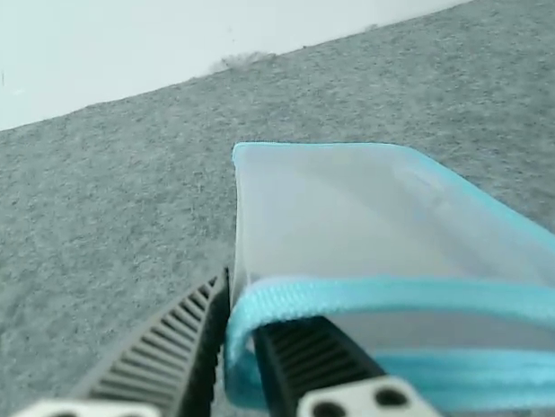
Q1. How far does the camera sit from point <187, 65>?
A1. Around 390 millimetres.

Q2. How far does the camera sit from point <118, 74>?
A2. Around 379 millimetres.

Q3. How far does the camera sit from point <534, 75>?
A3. Around 329 millimetres.

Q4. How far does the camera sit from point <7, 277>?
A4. Around 262 millimetres.

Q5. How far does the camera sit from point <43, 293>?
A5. Around 249 millimetres.

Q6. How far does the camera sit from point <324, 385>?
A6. Around 84 millimetres.

